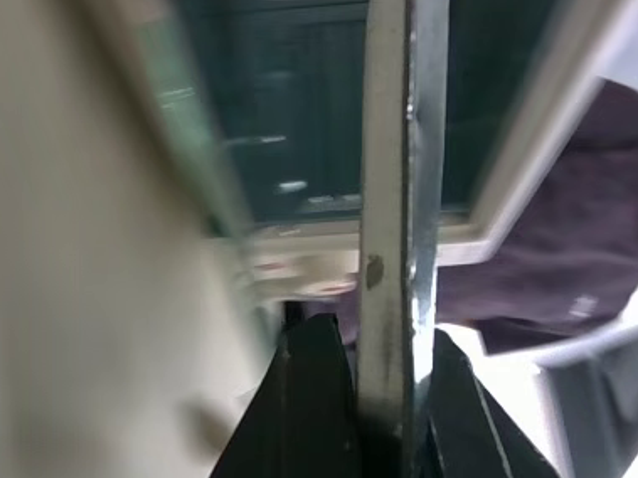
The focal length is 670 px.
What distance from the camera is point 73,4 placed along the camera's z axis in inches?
9.59

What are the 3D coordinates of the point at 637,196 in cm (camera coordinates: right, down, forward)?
(44.4, -5.9, 93.5)

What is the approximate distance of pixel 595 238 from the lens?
3.103 ft

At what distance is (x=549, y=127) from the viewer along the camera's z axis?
0.38m

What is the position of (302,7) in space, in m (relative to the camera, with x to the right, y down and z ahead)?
(-0.007, -0.092, 0.271)

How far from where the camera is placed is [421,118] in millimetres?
64

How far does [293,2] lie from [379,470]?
0.24 m

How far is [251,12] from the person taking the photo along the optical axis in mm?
268

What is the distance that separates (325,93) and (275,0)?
0.230ft

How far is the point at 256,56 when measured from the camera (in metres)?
0.29

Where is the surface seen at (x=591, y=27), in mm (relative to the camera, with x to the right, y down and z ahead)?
(123, -95, 307)

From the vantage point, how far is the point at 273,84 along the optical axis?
31.6 cm

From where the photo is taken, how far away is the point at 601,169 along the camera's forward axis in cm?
92.8

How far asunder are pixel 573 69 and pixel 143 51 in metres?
0.20

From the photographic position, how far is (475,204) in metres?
0.46
